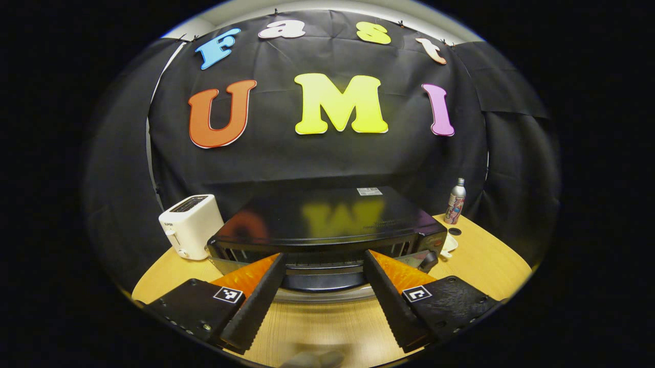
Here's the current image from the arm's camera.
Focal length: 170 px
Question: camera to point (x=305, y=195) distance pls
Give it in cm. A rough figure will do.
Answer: 33 centimeters.

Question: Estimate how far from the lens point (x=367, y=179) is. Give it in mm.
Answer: 565 millimeters.

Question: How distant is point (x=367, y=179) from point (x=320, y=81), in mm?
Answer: 445 millimeters.

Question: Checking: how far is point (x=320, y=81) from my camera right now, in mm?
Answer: 469 millimeters.

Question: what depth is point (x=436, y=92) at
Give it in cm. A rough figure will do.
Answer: 50 centimeters.

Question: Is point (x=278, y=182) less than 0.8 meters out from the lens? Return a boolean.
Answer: True

